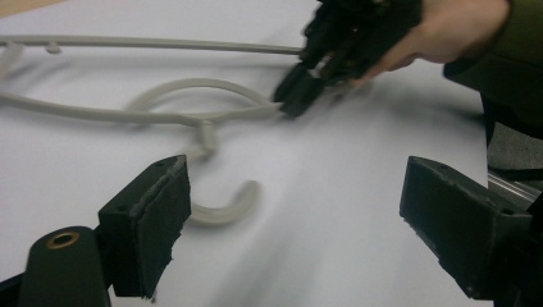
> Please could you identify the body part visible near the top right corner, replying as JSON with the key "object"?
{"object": "hand"}
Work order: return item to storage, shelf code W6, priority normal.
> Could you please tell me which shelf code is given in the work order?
Shelf code W6.
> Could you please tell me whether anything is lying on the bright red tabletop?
The tabletop is actually white rather than red, and a pale curved item is lying on it.
> At what distance from the camera does the spot at <39, 70> appear?
249mm
> Camera distance of the hook located at <220, 209>?
194mm
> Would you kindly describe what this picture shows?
A pale grey, hanger-like item with a curved hook lies on a white surface, with a person's hand and a black device at the upper right and dark gripper jaws in the foreground.
